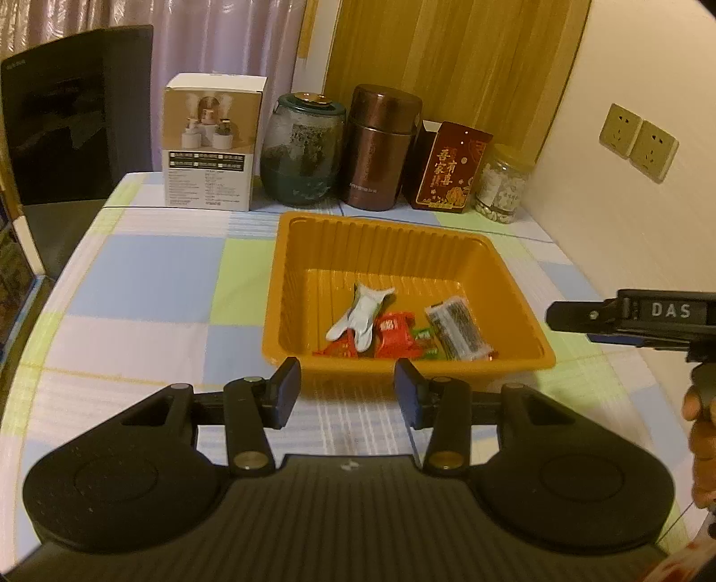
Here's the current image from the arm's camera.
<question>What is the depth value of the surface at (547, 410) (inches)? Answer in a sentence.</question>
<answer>The range from the camera to the surface at (547, 410) is 3.0 inches.</answer>
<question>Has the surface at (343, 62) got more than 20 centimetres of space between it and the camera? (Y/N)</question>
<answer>Y.</answer>
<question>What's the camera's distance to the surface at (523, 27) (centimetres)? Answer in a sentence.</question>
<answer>The camera is separated from the surface at (523, 27) by 43.6 centimetres.</answer>
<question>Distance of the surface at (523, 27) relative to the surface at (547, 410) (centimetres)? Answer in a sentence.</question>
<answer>The distance separating the surface at (547, 410) and the surface at (523, 27) is roughly 69.6 centimetres.</answer>
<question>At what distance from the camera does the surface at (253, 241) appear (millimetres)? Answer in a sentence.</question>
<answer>Looking through the camera, the surface at (253, 241) is about 425 millimetres away.</answer>
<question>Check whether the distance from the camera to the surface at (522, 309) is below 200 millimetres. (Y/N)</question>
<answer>N.</answer>
